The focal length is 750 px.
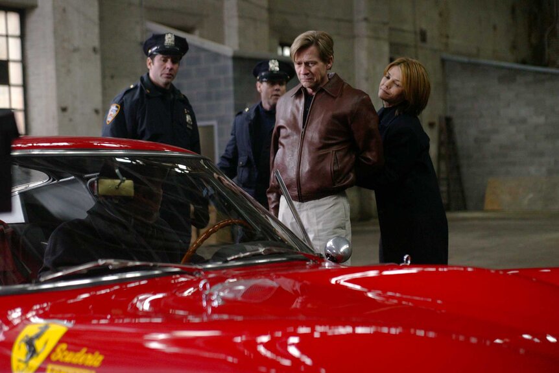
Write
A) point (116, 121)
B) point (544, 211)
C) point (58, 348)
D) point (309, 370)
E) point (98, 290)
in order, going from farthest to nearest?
point (544, 211) > point (116, 121) > point (98, 290) > point (58, 348) > point (309, 370)

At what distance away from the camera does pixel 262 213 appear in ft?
8.21

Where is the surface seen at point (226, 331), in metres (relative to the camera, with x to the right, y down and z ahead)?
(-0.10, 0.27, 1.39)

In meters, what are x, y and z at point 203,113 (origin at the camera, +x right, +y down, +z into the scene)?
(-1.12, -1.08, 11.11)

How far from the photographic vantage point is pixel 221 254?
7.28 ft

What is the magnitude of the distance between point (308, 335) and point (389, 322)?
0.18m

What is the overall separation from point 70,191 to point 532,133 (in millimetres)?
16236

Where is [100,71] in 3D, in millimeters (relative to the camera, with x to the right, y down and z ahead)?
(-2505, -1609, 10539)

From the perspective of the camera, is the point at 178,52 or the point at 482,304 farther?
the point at 178,52

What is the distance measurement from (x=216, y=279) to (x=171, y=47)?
279 centimetres

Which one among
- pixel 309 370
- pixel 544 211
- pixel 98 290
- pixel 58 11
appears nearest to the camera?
pixel 309 370

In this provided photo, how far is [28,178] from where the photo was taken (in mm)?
2221

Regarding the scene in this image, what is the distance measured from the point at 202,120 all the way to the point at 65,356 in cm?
980

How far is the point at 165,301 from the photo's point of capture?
1.68 meters

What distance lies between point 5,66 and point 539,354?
9.63 m

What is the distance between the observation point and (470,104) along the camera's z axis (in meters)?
17.9

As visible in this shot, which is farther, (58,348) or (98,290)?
(98,290)

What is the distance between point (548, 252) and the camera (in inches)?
352

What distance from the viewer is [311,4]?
571 inches

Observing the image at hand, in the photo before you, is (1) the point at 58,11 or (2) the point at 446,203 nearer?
(1) the point at 58,11

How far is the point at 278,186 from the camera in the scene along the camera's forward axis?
12.0ft

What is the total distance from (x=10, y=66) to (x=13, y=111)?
906 cm

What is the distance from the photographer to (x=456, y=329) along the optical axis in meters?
1.41
